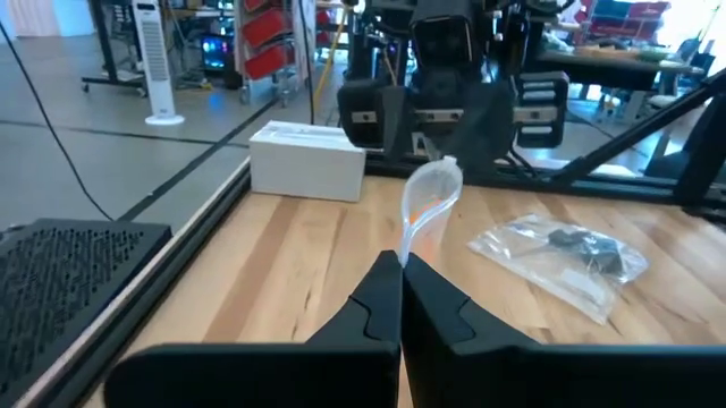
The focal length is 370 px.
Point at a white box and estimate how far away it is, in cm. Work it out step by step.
Pixel: (309, 163)
Edge pixels: (250, 154), (363, 167)
Span in the image = sqrt((363 - 250)^2 + (167 - 154)^2) = 114 px
Real span ≈ 15.6 cm
Depth = focal length * real span / span in the image = 370 * 15.6 / 114 = 50.6 cm
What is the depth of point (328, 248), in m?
0.427
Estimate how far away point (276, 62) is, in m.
3.595
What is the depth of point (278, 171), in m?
0.513
